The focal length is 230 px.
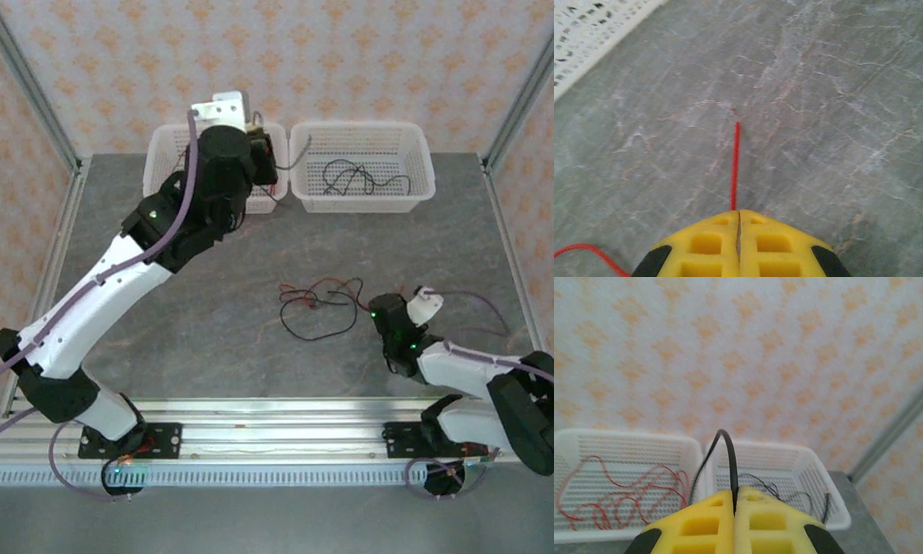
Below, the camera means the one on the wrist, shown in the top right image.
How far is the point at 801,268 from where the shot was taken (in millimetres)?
57

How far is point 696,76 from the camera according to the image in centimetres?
19.8

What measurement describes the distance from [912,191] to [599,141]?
24.6cm

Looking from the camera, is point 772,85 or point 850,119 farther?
point 772,85

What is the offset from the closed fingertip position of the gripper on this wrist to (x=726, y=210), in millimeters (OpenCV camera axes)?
(-9, 9, 43)

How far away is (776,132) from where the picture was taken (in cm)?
14.4

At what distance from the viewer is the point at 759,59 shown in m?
0.176

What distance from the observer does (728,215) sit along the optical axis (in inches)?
3.31

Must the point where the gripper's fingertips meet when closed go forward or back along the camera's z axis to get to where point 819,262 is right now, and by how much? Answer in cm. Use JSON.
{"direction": "back", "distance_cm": 3.7}

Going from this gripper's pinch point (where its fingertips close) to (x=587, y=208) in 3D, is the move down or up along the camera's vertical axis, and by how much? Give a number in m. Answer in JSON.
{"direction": "down", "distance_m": 0.025}

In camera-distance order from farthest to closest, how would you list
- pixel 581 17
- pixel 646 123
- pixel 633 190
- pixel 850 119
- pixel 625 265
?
pixel 581 17 > pixel 646 123 > pixel 633 190 > pixel 625 265 > pixel 850 119

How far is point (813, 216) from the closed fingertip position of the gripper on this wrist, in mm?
44

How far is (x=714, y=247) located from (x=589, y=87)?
0.282 metres

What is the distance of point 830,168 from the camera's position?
0.399 feet

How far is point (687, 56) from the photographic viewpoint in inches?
8.47

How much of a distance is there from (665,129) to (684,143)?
0.026m

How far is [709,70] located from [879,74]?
127 millimetres

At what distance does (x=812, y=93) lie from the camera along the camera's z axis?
0.475 ft

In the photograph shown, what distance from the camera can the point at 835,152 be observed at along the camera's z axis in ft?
0.407

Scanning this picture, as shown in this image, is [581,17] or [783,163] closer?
[783,163]

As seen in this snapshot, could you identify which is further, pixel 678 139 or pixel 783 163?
pixel 678 139

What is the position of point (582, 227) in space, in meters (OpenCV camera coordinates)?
(-0.128, 0.073, 0.180)

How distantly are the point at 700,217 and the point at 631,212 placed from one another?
60 millimetres

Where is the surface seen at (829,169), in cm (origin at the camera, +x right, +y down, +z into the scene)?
(4.8, 1.8, 12.2)

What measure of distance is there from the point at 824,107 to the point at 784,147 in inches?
1.35

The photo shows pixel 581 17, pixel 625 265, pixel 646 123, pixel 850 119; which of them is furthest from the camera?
pixel 581 17

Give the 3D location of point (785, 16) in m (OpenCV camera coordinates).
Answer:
(0.037, -0.099, 0.184)
